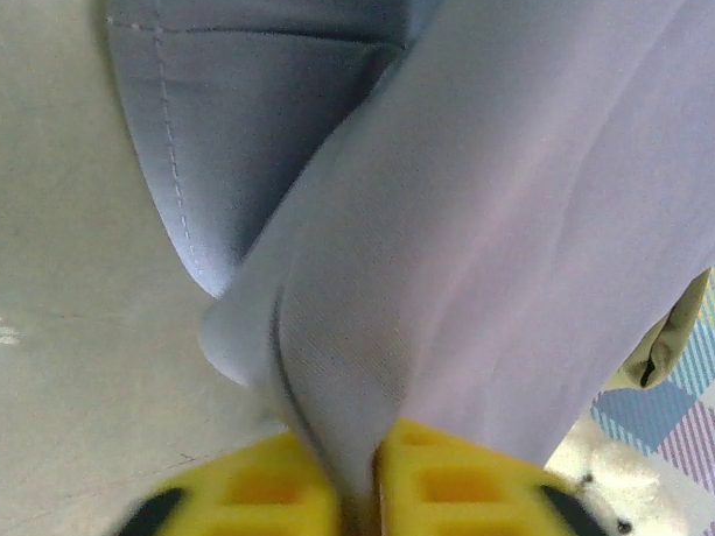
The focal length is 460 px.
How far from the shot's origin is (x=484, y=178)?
9.2 centimetres

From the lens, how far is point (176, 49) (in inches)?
2.88

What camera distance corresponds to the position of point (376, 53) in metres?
0.094

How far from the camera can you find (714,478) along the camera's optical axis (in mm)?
566

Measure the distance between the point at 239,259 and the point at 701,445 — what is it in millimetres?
703

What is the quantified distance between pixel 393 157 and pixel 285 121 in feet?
0.080

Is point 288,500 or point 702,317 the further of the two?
point 702,317

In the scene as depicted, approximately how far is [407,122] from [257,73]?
1.14 inches

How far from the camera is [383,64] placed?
0.315ft

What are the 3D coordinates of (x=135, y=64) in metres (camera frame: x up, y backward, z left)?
(0.032, -0.070, 0.035)

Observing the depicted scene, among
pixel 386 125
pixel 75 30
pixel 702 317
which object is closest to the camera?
pixel 75 30

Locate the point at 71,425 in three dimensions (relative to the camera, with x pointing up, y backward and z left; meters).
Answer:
(-0.036, -0.104, 0.065)

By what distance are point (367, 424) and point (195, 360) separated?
60 mm

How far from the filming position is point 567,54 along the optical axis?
0.097 m

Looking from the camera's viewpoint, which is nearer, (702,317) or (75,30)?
(75,30)

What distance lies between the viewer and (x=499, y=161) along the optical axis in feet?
0.307

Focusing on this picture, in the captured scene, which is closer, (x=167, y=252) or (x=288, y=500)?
(x=288, y=500)

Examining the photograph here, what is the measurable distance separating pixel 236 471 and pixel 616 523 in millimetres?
548

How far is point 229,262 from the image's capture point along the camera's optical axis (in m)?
0.102

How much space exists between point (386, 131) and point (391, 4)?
0.027 m

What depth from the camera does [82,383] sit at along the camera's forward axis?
3.90 inches

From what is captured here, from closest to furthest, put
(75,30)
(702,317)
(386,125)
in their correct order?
(75,30) < (386,125) < (702,317)

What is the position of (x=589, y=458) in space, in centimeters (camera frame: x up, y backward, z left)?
(-20.6, -49.2, -25.1)
